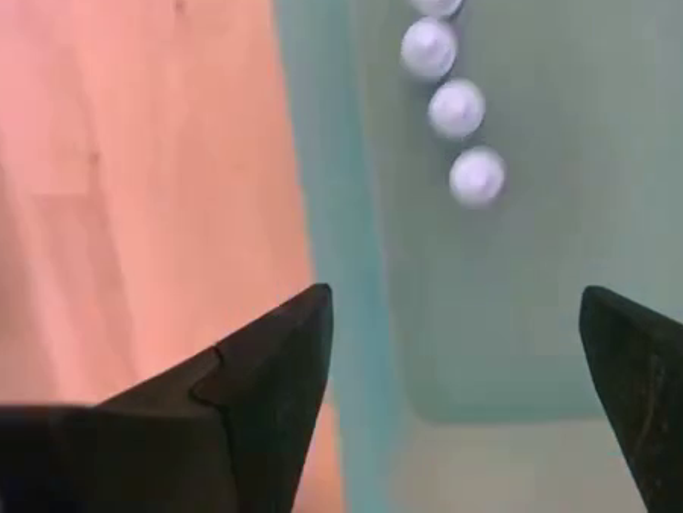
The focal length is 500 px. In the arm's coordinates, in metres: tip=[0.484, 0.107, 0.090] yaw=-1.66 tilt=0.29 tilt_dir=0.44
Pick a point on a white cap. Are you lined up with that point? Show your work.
White cap: pixel (478, 173)
Going straight down, the gripper lands at: (470, 260)
Gap right in the image: about 0.003 m
Gap up in the image: about 0.034 m
Image right, in the arm's axes = (cos(yaw), sin(yaw)) = (cos(-1.66), sin(-1.66)) = (-0.089, -0.996)
Image up, in the arm's axes = (-sin(yaw), cos(yaw)) = (0.996, -0.089)
Move = gap right * image right + gap up * image up = 0.003 * (-0.089, -0.996) + 0.034 * (0.996, -0.089) = (0.034, -0.006) m
Goal = tip + move = (0.484, 0.107) + (0.034, -0.006) = (0.518, 0.101) m
Length of the move = sqrt(0.034^2 + (-0.006)^2) = 0.035 m
Lined up (within 0.02 m)? 0.035 >= 0.02, so no
